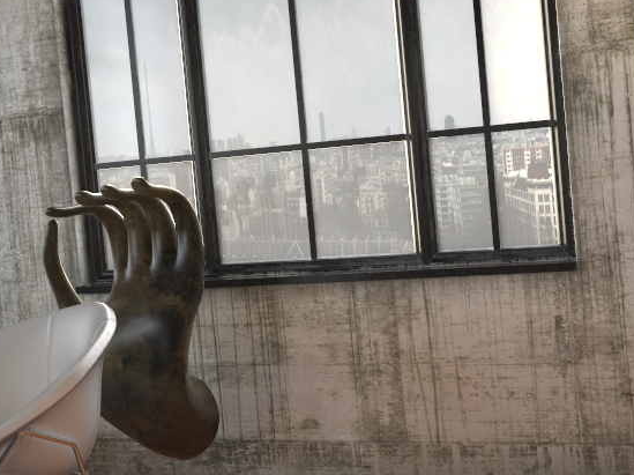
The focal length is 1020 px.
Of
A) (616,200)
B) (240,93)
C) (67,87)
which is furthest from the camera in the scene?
(67,87)

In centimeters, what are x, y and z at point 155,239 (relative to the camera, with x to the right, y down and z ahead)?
(-71, 1, 455)

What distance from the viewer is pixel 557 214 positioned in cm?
440

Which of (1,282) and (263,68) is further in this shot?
(1,282)

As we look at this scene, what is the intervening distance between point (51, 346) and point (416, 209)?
5.51 feet

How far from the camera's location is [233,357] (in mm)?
4982

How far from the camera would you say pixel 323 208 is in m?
4.84

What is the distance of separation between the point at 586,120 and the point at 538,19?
51 cm

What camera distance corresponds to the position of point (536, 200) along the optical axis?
4.43 metres

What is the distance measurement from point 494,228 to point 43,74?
243 centimetres

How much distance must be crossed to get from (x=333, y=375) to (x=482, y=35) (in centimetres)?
169

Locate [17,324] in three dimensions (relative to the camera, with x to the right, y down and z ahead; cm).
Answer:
(-116, 34, 410)

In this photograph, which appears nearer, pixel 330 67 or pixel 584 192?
pixel 584 192

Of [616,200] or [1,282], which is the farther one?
[1,282]

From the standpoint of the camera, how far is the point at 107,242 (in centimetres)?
533

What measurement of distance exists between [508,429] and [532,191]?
41.3 inches

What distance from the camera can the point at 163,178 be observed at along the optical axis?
16.9 ft

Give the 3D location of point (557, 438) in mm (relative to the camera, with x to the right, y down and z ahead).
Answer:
(1038, 868, 4390)

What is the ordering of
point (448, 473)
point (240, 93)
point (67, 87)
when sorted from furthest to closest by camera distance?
point (67, 87) → point (240, 93) → point (448, 473)

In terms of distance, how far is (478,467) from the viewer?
4.55 m

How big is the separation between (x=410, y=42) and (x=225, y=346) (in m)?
1.70

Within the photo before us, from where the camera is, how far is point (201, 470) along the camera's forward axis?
16.8ft

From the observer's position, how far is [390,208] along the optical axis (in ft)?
15.4
